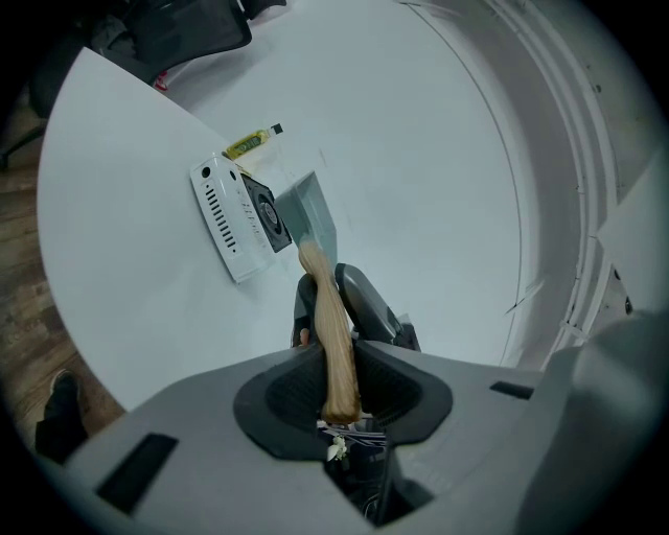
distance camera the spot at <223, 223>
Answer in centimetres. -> Approx. 25.8 cm.
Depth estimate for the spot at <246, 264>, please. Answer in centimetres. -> Approx. 28.4 cm.
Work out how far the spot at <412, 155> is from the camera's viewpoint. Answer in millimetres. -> Approx. 534 mm.
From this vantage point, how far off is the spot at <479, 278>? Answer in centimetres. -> Approx. 70.1 cm.
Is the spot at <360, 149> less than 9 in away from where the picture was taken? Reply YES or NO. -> NO.
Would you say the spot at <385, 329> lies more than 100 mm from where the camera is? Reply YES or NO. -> YES.
